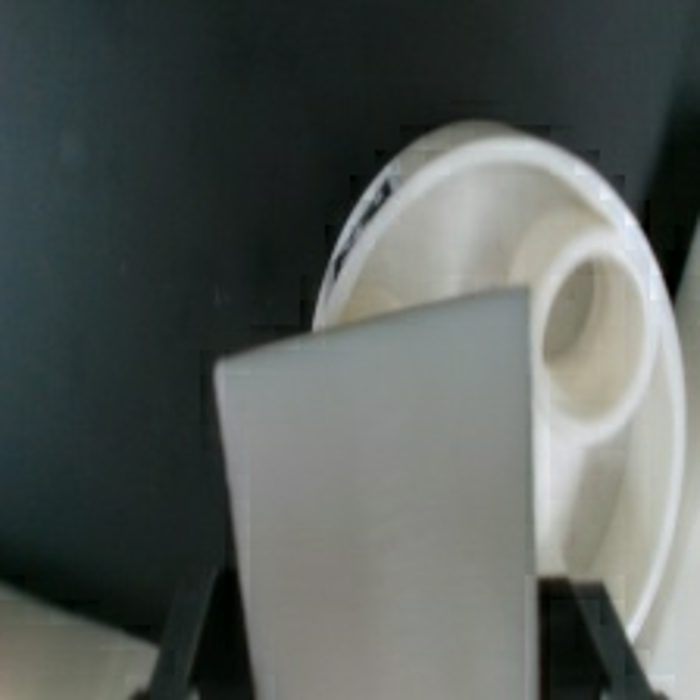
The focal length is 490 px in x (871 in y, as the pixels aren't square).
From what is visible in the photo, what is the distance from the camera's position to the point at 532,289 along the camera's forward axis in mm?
132

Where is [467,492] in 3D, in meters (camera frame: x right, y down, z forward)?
(0.017, 0.013, 0.077)

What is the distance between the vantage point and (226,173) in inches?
5.65

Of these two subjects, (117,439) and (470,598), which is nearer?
(470,598)

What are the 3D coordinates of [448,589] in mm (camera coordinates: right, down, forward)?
(15, 22, 78)

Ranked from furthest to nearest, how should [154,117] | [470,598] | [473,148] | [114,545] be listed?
[114,545], [154,117], [473,148], [470,598]

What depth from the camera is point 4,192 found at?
0.142 meters

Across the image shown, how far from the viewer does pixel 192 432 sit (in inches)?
6.18

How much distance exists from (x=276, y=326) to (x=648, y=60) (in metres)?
0.117

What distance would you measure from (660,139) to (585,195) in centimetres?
4.1

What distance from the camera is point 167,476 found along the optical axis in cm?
15.9

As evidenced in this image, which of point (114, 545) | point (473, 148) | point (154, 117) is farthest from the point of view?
point (114, 545)

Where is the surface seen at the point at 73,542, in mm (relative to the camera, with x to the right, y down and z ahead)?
(-92, 36, 162)

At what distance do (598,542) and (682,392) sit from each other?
1.65 inches

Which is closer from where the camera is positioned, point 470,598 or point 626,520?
point 470,598

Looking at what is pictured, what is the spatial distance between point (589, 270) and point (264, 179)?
0.324 ft

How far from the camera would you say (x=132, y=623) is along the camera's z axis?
16.8 cm

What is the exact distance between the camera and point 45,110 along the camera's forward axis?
0.139m

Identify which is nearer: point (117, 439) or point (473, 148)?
point (473, 148)

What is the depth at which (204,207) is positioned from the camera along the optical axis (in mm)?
145

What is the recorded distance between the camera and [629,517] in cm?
15.2

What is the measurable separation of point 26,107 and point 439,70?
11.6 cm

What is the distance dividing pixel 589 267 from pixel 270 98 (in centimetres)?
9.9
